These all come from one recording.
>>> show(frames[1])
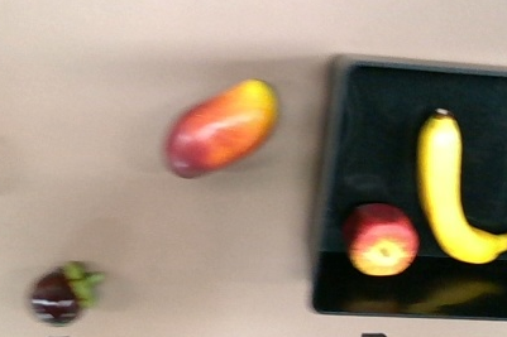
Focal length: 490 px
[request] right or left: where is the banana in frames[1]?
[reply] Right
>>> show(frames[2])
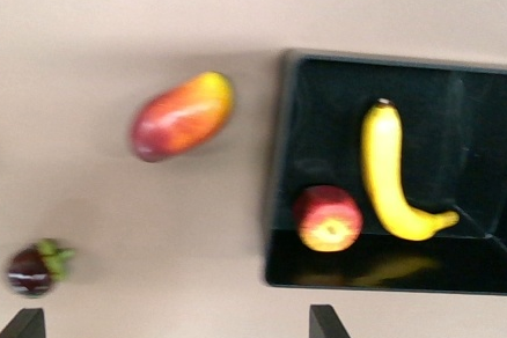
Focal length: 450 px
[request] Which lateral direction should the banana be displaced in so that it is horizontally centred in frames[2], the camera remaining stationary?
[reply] Left
